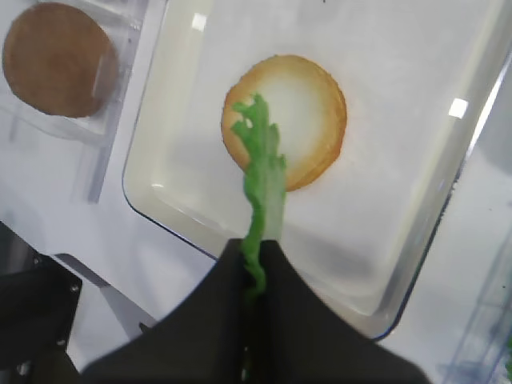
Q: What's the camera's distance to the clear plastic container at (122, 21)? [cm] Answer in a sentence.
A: Along the camera's viewing axis, the clear plastic container at (122, 21) is 39 centimetres out.
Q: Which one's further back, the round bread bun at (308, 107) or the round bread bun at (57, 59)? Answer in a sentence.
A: Of the two, the round bread bun at (308, 107) and the round bread bun at (57, 59), the farther is the round bread bun at (57, 59).
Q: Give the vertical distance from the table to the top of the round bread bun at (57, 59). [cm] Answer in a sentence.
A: The top of the round bread bun at (57, 59) is 10 centimetres above the table.
